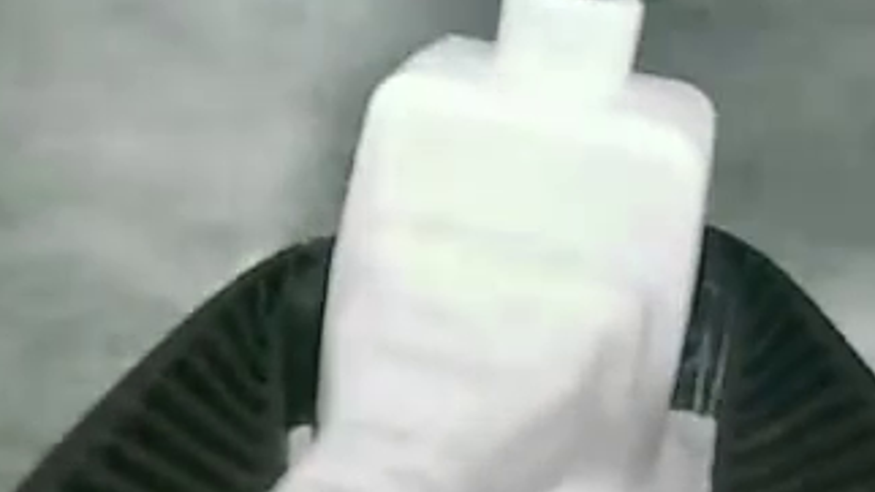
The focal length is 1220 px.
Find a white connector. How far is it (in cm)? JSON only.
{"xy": [514, 275], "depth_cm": 10.3}
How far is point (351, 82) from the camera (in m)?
0.121
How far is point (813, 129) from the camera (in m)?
0.121
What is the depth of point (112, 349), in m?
0.135
